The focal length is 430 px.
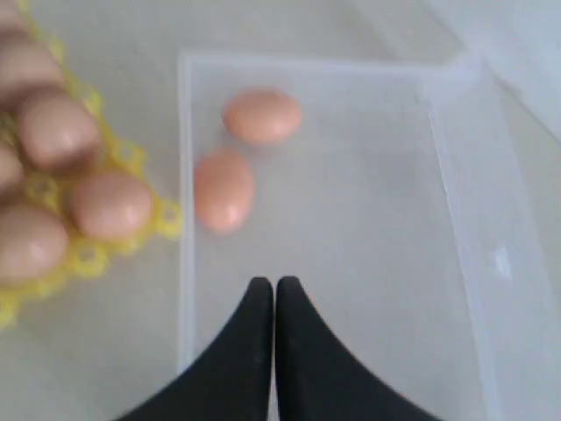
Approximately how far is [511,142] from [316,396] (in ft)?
1.383

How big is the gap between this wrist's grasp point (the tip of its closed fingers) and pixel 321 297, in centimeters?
20.2

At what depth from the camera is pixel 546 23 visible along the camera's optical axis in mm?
376

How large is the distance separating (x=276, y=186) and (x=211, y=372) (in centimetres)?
26.1

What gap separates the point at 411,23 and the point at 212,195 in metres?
0.294

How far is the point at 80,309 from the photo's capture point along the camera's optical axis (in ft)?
0.878

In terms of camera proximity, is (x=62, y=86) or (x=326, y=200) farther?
(x=326, y=200)

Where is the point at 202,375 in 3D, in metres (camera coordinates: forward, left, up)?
(0.072, 0.013, -0.030)

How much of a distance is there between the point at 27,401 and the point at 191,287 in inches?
4.29

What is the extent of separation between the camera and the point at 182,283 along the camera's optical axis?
29.0 cm

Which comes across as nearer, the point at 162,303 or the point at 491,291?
the point at 162,303

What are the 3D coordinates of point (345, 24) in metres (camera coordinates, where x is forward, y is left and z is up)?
(0.412, -0.063, 0.159)

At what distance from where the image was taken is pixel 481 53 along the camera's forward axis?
43.9cm

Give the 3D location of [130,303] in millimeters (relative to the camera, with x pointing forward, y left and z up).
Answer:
(276, 95, -71)

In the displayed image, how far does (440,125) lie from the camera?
40.1cm

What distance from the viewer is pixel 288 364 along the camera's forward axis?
8.5 cm

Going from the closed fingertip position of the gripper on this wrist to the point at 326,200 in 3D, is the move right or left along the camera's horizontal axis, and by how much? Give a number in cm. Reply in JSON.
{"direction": "right", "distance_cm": 3.8}

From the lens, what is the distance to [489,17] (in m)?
0.412

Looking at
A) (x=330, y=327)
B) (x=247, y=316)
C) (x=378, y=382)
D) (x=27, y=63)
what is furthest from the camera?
(x=330, y=327)

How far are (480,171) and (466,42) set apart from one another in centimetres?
14.2

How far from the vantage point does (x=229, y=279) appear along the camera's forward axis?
0.299 meters

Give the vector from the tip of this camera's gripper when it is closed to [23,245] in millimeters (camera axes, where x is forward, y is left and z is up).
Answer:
(89, 122, 7)

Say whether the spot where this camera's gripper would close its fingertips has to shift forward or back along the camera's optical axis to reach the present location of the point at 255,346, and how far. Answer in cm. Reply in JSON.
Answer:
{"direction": "back", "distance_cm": 3.8}

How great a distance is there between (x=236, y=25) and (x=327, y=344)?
34.3 centimetres

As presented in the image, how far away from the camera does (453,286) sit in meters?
0.351

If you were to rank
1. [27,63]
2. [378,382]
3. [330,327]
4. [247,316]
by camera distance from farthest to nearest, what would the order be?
[330,327] > [27,63] > [247,316] > [378,382]

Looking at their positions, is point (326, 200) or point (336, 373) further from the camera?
point (326, 200)
